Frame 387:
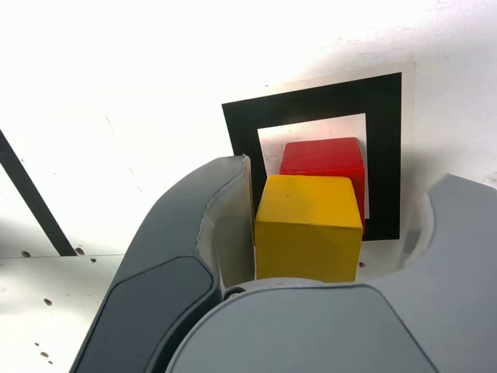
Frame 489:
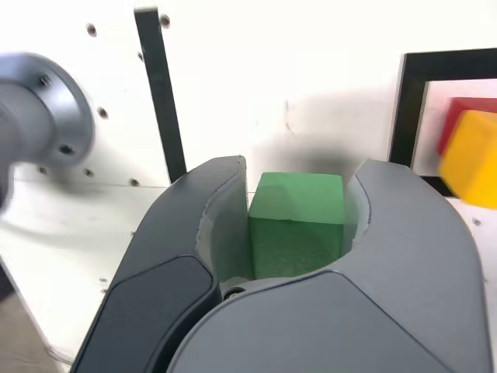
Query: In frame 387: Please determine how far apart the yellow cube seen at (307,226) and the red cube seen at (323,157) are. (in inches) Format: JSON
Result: {"value_in": 2.0}
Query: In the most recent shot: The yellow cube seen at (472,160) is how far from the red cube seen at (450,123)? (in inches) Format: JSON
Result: {"value_in": 2.5}
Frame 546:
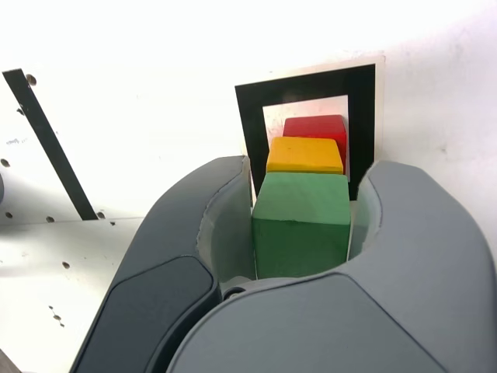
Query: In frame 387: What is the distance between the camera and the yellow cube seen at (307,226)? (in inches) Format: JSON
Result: {"value_in": 4.6}
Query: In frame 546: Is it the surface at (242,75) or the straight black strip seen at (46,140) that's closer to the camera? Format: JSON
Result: {"value": "surface at (242,75)"}
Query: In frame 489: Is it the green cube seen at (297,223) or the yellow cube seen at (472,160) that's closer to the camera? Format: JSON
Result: {"value": "green cube"}
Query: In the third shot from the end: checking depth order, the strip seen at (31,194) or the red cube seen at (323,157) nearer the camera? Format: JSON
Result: {"value": "red cube"}
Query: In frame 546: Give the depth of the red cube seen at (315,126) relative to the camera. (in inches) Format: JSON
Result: {"value_in": 8.1}
